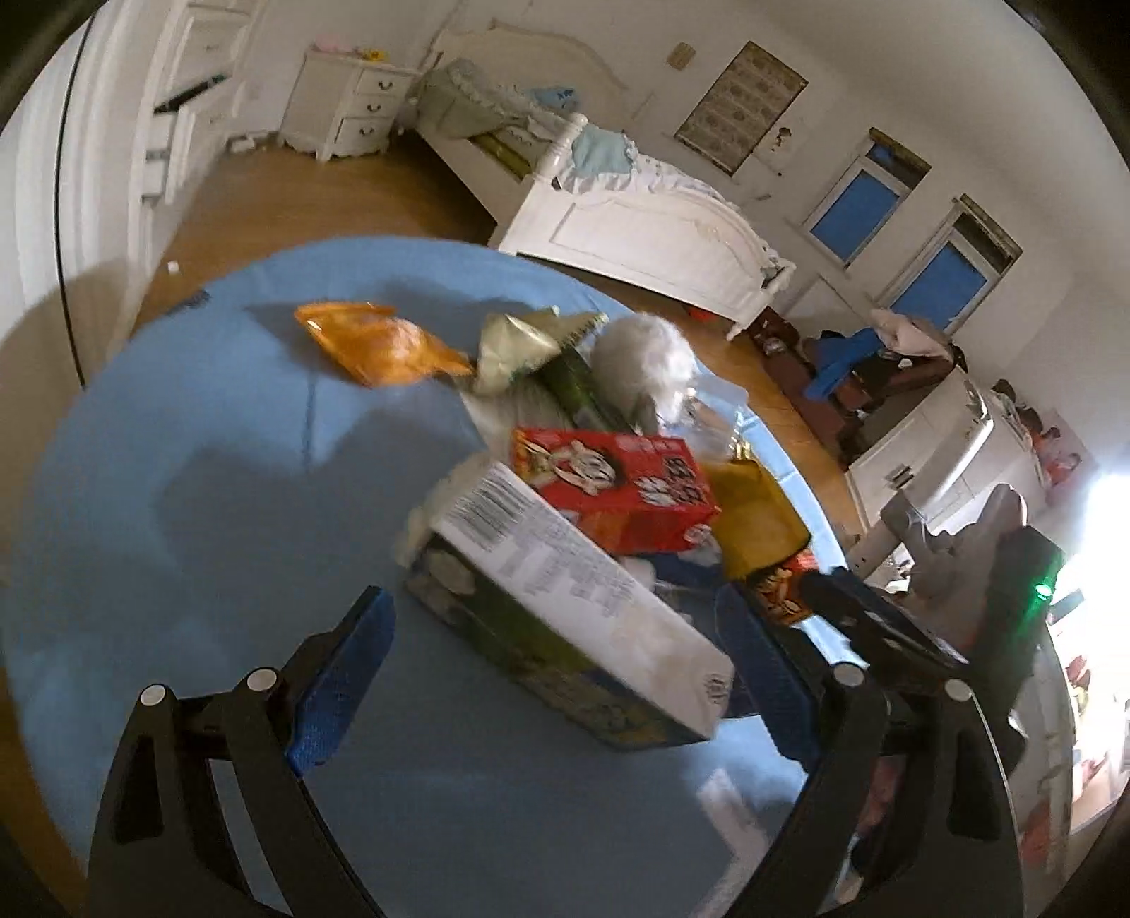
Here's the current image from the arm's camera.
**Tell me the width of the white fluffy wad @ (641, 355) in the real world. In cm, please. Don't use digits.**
Six centimetres

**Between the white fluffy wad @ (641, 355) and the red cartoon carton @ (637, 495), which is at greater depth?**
The white fluffy wad

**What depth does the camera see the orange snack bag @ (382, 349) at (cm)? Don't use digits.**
Twenty centimetres

